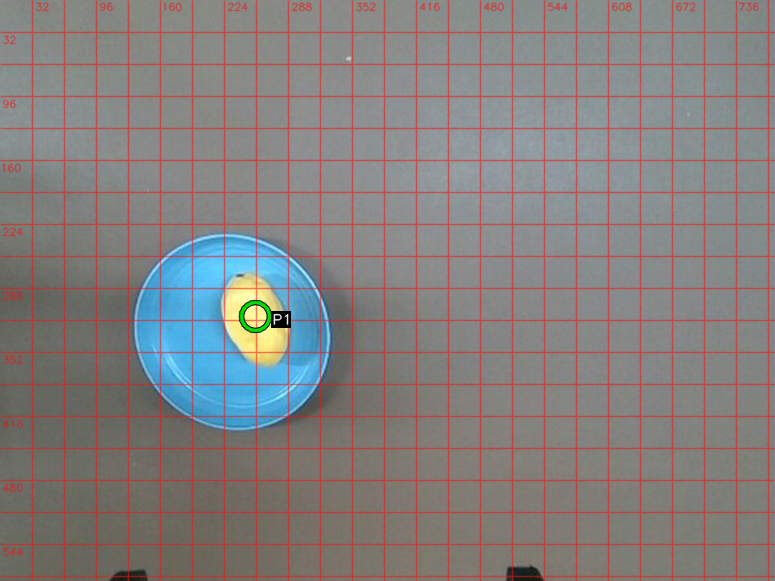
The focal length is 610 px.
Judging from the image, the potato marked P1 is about 3.4 inches long.
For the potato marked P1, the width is 2.1 inches.
